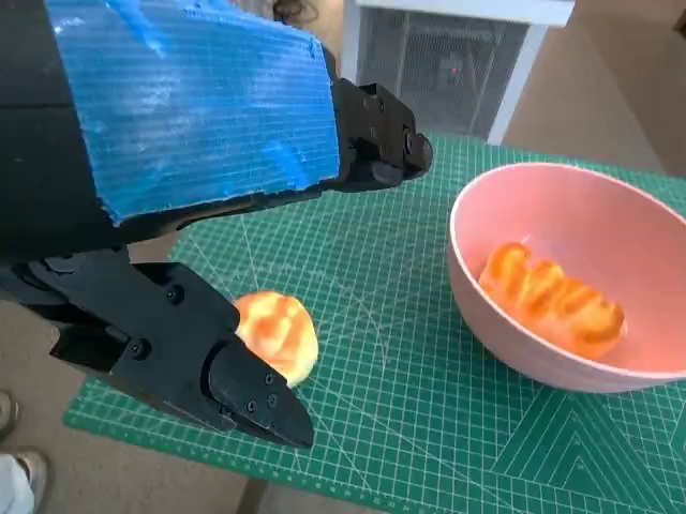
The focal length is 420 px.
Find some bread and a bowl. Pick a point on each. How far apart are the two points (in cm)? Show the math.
Bread: at (277, 327), depth ≈ 29.3 cm
Bowl: at (613, 238), depth ≈ 34.8 cm
Offset in the image plane ≈ 28.0 cm
Depth offset = 34.8 - 29.3 = 5.5 cm
Straight-line distance = sqrt(offset in the image plane^2 + depth offset^2) = sqrt(28.0^2 + 5.5^2) = 28.5 cm
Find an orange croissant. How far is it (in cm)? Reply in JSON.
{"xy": [558, 307], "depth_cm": 29.3}
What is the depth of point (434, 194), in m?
0.458
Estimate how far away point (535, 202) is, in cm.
36.0
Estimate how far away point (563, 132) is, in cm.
173.7
